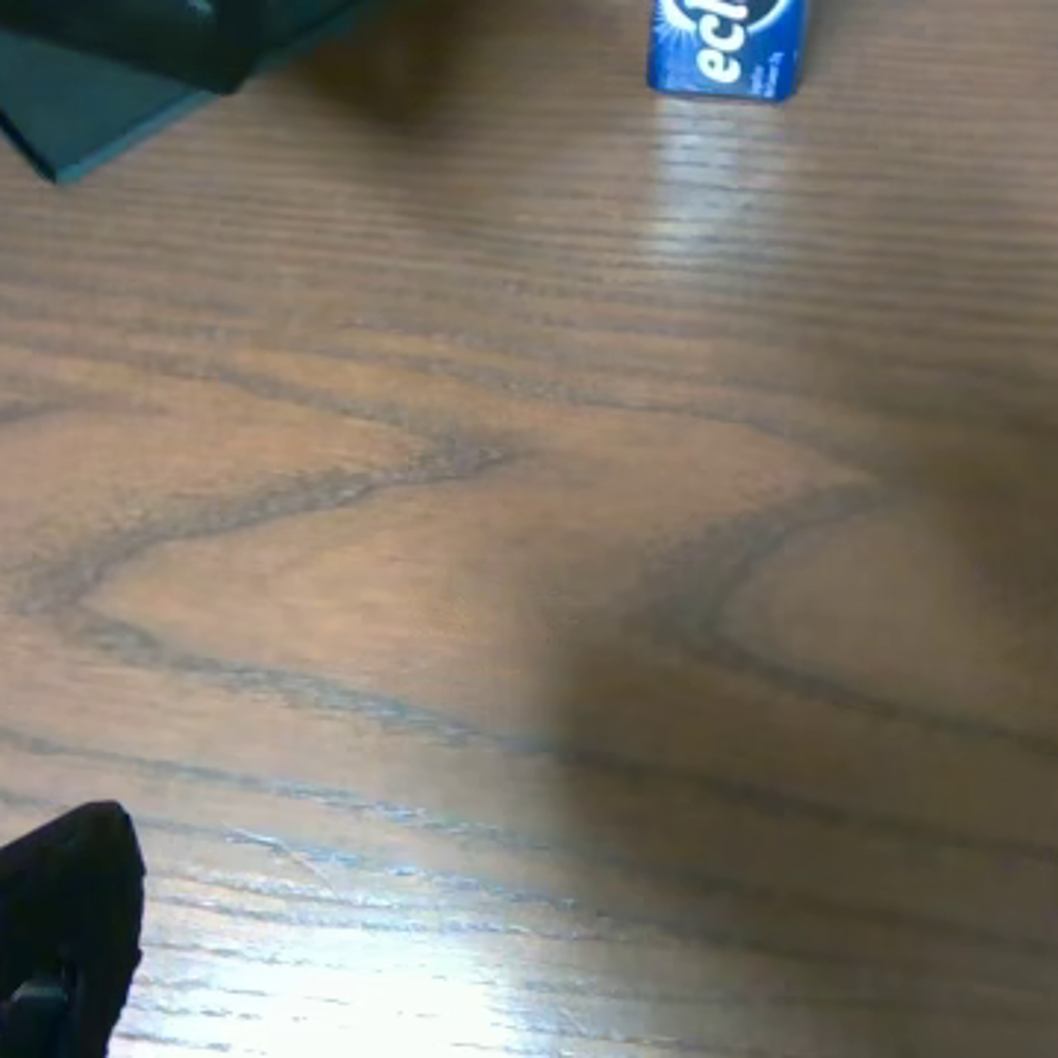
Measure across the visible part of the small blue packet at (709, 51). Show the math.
Real span ≈ 3.7 cm
Opposite edges: (650, 51), (800, 51)
Span in pixels = 800 - 650 = 150 px
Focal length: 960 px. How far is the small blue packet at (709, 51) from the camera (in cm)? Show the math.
Depth = focal length * real span / span in pixels = 960 * 3.7 / 150 = 23.7 cm
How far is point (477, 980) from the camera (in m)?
0.180
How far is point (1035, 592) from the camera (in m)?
0.198
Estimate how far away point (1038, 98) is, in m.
0.241
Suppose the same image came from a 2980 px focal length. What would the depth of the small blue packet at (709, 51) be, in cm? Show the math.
Depth = focal length * real span / span in pixels = 2980 * 3.7 / 150 = 73.5 cm
